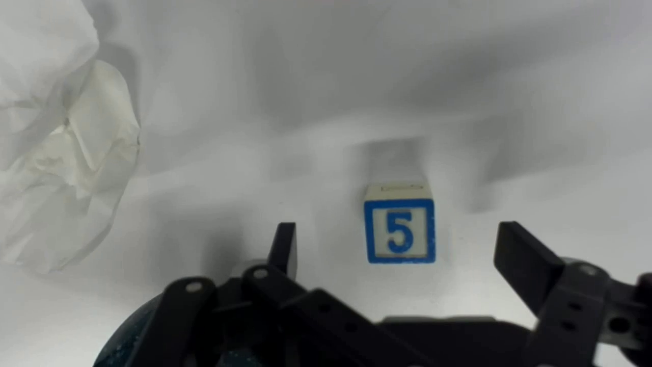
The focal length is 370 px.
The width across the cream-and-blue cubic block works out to 1.1 in.
